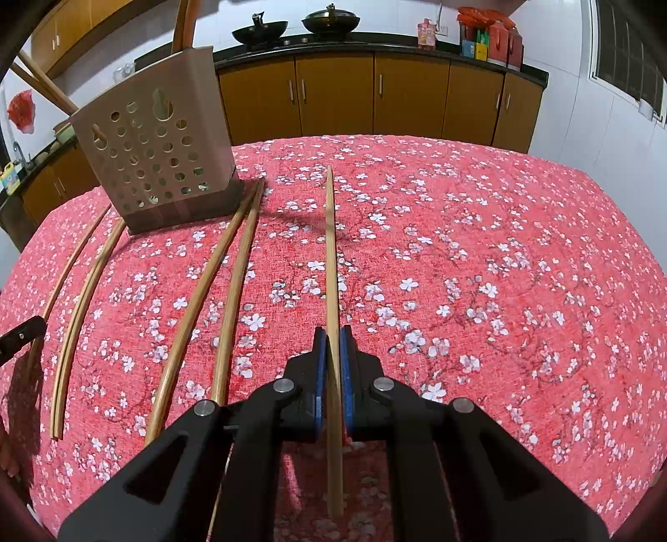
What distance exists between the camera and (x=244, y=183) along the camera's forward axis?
23.7 cm

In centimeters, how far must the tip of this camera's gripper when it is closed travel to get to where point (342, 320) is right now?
1.3

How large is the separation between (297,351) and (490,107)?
65.28 inches

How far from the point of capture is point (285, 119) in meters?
1.119

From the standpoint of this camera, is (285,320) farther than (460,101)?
No

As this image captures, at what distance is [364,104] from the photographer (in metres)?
1.093

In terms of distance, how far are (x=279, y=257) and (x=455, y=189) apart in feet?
0.586

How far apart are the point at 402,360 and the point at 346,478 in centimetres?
6.4

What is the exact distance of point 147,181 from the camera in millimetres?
165

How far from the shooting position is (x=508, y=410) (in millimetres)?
94

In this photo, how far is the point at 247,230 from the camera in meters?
0.186

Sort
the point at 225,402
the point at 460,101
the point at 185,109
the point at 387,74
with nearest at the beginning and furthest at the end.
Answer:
the point at 225,402 → the point at 185,109 → the point at 387,74 → the point at 460,101

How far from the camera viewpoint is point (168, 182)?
17.1 centimetres

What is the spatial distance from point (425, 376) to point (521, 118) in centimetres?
182.3

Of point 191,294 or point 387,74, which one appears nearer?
point 191,294

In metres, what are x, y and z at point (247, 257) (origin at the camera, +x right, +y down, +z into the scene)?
(-0.059, -0.009, 0.170)

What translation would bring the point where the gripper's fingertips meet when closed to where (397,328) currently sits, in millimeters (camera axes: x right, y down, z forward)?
(33, -6, 3)

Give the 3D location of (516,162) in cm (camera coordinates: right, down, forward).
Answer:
(26.8, -15.7, 28.0)

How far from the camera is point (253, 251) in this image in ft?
0.572

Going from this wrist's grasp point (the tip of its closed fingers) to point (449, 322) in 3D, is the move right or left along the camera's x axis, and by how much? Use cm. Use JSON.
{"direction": "right", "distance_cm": 6.3}

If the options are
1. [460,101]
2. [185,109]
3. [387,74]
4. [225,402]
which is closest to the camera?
[225,402]

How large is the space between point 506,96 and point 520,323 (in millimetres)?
1646

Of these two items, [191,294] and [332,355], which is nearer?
[332,355]

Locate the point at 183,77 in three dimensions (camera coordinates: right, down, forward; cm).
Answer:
(-9.7, -12.5, 10.9)

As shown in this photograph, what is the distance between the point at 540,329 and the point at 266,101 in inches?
52.75

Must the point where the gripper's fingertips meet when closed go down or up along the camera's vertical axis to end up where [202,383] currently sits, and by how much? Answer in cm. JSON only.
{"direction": "down", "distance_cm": 2.3}

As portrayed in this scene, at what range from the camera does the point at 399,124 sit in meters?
1.190
